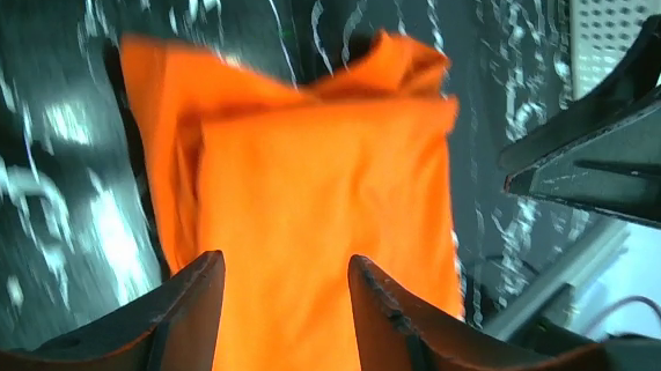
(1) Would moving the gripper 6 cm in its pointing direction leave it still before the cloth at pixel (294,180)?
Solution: Yes.
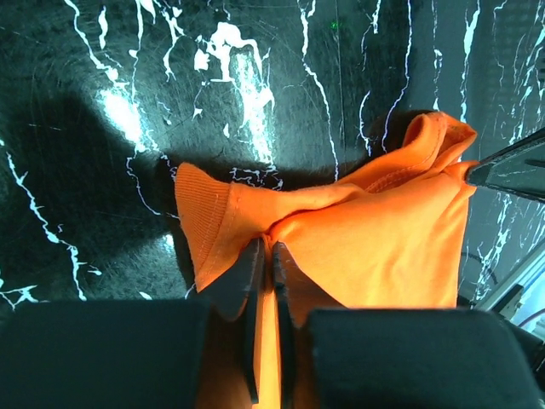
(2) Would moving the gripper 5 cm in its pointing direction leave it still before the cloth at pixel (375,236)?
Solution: No.
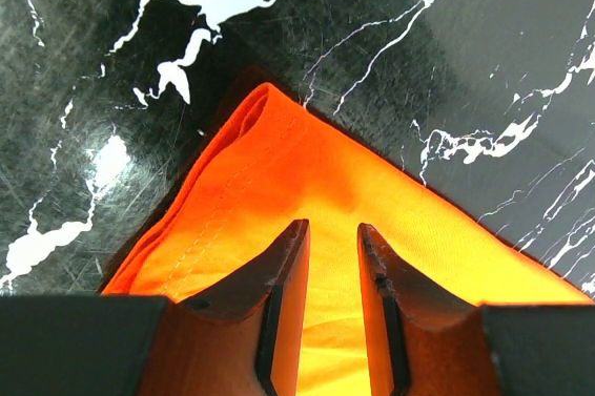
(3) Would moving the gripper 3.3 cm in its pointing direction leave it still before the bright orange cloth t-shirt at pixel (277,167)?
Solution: No.
